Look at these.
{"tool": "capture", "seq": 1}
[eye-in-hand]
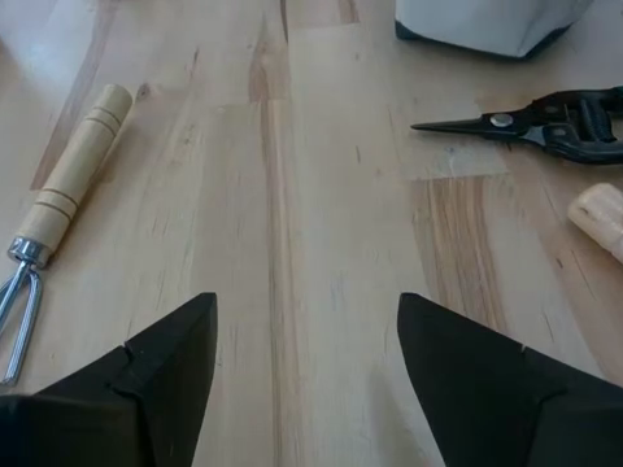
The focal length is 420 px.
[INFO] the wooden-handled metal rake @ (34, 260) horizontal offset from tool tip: Left by 10.7 centimeters
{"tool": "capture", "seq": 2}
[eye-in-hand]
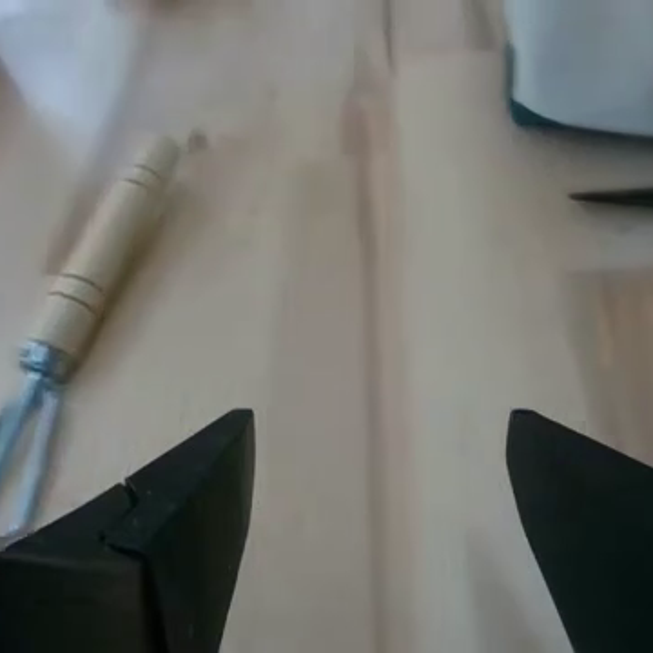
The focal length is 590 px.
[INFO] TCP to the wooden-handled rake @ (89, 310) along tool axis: 8.1 centimeters
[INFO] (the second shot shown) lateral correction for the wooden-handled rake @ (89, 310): Left by 8.7 centimeters
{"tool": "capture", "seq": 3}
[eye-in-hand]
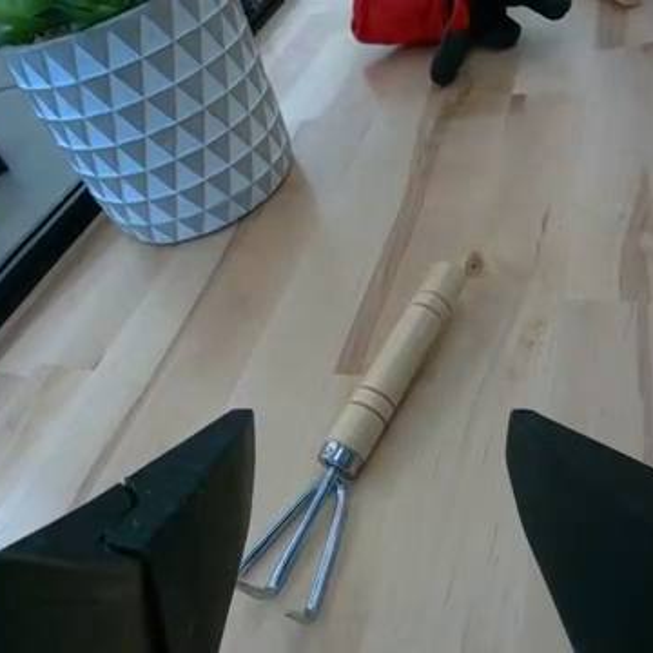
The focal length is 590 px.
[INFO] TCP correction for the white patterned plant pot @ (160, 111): Left by 9.8 centimeters, then up by 5.9 centimeters
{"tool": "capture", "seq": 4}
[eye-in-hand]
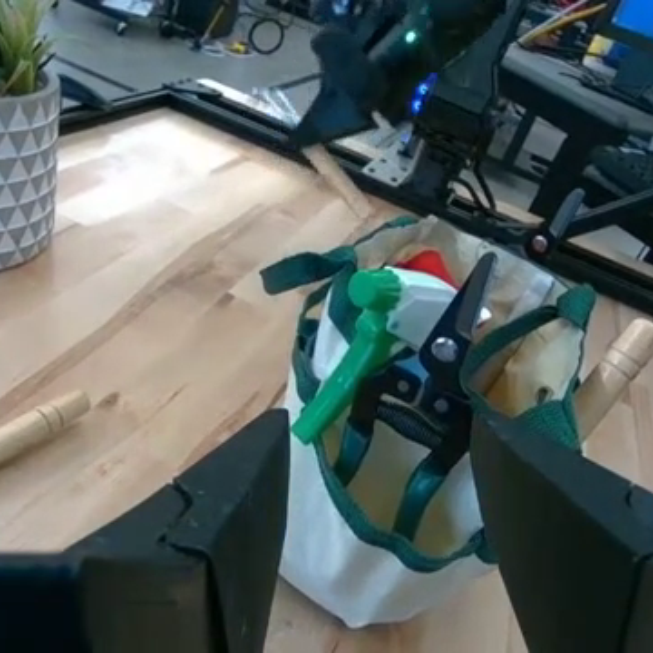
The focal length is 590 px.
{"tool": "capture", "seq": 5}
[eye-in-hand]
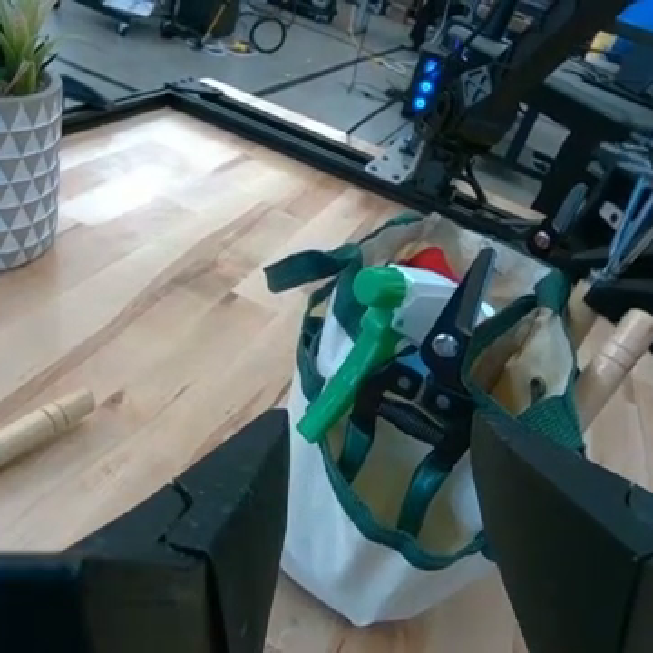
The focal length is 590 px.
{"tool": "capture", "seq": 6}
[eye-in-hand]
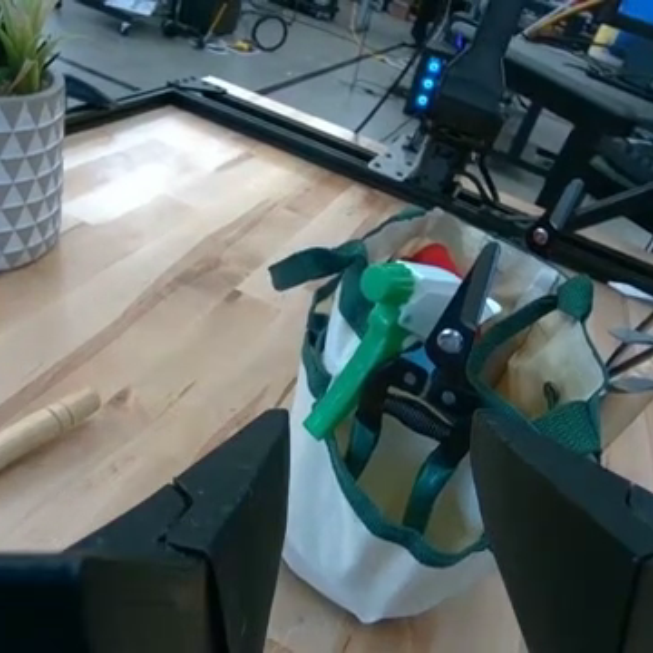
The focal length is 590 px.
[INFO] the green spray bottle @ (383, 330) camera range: 21.9 centimeters
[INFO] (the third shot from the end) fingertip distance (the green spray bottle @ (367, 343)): 11.2 centimeters
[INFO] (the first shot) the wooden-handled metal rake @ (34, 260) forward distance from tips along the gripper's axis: 6.1 centimeters
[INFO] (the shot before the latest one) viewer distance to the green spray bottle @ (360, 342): 22.4 centimeters
